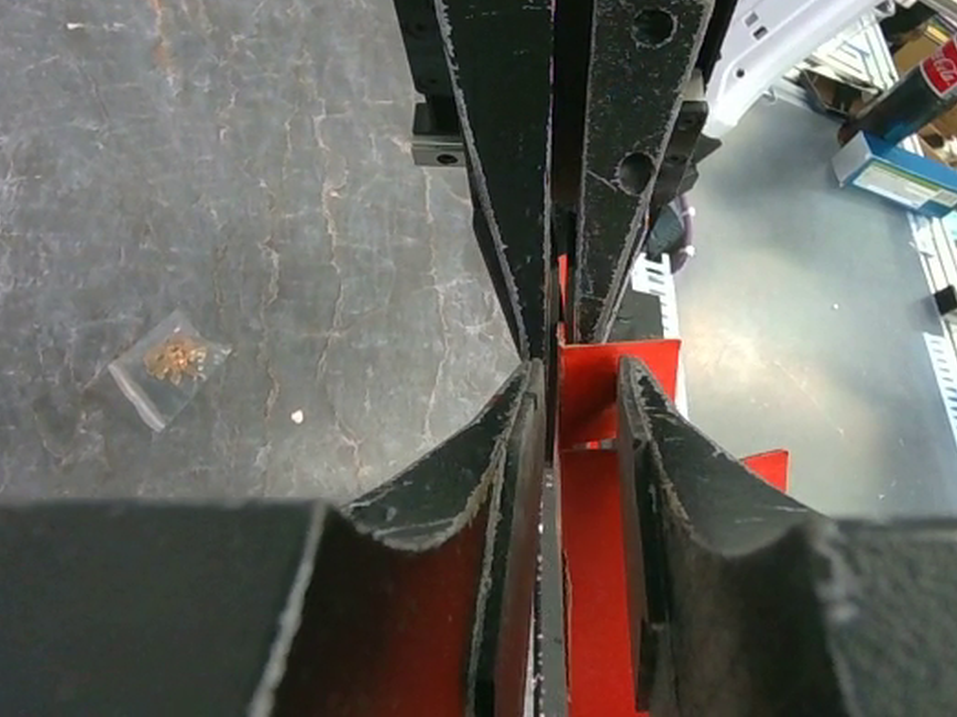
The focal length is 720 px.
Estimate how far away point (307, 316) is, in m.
0.437
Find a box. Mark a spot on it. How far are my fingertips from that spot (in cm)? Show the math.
Where the fingertips would meet: at (575, 372), depth: about 14.9 cm
Box: at (919, 184), depth: about 84.2 cm
Ahead = object depth - fingertip depth = 84.2 - 14.9 = 69.3 cm
Right of the fingertips: about 39.4 cm
Down from the fingertips: about -13.0 cm
Total distance = sqrt(ahead^2 + right^2 + down^2) = sqrt(69.3^2 + 39.4^2 + (-13.0)^2) = 80.8 cm
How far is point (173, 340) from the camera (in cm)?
38.9
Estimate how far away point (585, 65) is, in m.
0.144
